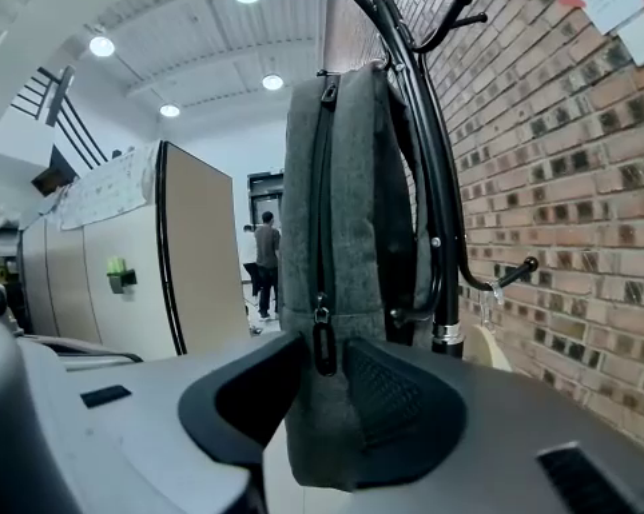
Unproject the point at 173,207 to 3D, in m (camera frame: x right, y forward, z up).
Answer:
(-0.866, 1.007, 0.267)

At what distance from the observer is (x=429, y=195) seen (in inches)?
8.12

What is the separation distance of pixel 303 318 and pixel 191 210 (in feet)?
4.553

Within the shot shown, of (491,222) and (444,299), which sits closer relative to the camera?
(444,299)

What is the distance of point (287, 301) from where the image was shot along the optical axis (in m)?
0.115

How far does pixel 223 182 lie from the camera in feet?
5.150

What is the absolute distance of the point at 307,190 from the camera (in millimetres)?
117

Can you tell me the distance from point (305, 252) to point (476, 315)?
894 millimetres

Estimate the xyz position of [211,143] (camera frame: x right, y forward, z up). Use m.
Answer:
(-2.894, 4.399, 2.862)

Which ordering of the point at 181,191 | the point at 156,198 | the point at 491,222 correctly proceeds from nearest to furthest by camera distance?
1. the point at 491,222
2. the point at 156,198
3. the point at 181,191

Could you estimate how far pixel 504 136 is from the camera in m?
0.417

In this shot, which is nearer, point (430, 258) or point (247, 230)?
point (430, 258)

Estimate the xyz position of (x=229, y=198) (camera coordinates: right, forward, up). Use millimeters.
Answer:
(-820, 1645, 502)

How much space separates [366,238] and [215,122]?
6151 mm

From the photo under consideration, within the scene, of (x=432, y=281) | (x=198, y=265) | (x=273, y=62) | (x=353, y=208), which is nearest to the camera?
(x=353, y=208)

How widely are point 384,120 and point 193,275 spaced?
1363mm

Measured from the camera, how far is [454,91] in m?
0.543

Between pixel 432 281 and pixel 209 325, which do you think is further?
pixel 209 325

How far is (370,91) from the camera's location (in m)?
0.121

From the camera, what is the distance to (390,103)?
0.153 meters

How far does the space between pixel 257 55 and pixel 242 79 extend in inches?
32.56

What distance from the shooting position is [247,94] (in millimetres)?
4268

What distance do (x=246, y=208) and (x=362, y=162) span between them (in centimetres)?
512.4
